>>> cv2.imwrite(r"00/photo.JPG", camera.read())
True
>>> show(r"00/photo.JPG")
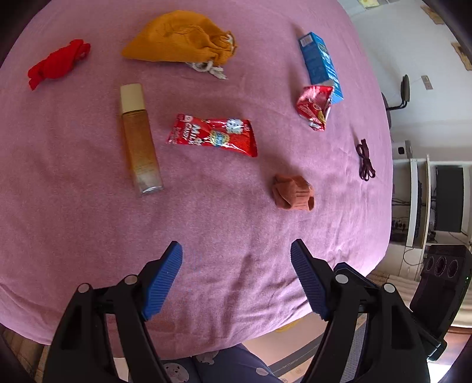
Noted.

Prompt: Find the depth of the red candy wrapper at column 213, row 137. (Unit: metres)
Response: It's 0.189 m away.

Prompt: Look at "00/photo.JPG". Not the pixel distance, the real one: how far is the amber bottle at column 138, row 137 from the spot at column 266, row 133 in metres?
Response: I'd say 0.172 m.

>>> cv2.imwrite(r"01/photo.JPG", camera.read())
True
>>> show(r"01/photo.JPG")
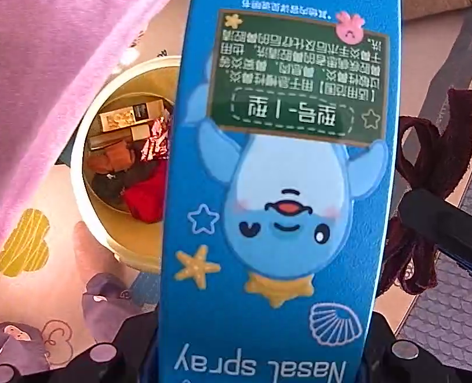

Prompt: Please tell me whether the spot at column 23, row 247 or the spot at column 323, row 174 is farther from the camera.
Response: I think the spot at column 23, row 247.

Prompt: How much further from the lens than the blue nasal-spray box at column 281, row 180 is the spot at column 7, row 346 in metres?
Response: I'd say 0.466 m.

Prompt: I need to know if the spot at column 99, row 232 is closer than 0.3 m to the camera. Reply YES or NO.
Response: NO

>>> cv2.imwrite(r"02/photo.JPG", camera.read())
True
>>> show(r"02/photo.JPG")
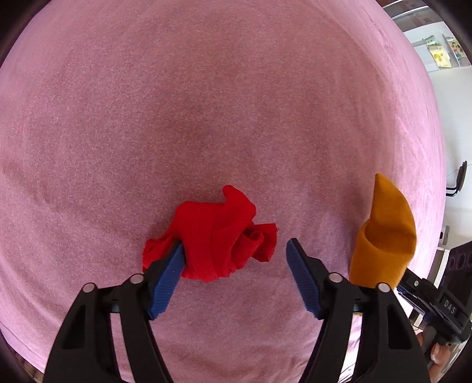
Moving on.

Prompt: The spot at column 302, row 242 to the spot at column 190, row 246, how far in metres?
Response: Looks like 0.101 m.

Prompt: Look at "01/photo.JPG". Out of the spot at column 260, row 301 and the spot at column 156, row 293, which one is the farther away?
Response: The spot at column 156, row 293, it's more distant.

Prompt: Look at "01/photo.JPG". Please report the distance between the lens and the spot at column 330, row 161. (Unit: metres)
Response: The camera is 0.069 m from the spot at column 330, row 161.

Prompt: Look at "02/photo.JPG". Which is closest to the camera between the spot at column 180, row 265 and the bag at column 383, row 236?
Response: It looks like the spot at column 180, row 265 is nearer.

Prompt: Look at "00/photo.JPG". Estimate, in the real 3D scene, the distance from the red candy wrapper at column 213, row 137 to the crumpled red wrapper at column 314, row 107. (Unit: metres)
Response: I'd say 0.190 m.

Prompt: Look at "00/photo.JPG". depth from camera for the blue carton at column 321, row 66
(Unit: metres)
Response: 0.267 m, roughly.

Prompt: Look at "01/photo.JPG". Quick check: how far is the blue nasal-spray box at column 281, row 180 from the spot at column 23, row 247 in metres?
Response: Around 0.699 m, point to point.

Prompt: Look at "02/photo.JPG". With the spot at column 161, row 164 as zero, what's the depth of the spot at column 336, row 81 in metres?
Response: The gap is 0.033 m.

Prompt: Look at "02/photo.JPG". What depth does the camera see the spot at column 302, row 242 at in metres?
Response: The spot at column 302, row 242 sits about 0.151 m away.

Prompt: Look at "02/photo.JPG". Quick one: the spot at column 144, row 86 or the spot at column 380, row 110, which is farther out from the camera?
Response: That's the spot at column 380, row 110.

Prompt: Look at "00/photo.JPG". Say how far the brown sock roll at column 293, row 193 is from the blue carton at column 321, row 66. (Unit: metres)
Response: Close to 0.282 m.

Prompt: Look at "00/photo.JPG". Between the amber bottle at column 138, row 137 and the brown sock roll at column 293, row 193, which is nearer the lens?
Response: The amber bottle is closer.

